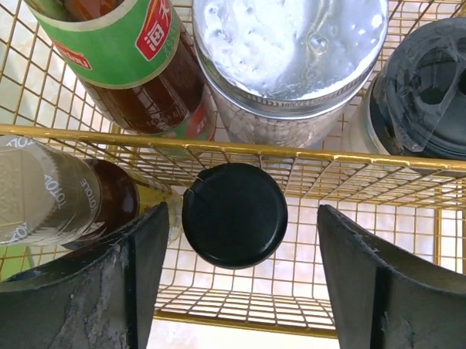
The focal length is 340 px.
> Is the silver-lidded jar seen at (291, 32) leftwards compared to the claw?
no
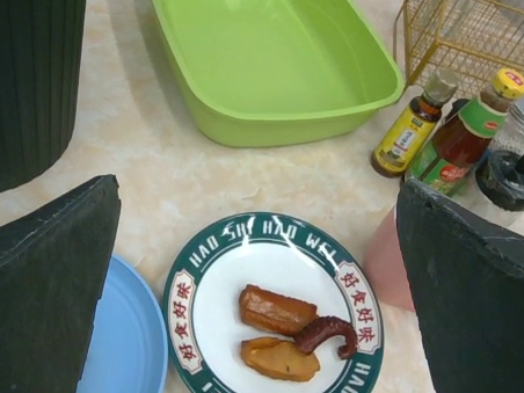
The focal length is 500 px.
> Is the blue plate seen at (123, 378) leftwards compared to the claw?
yes
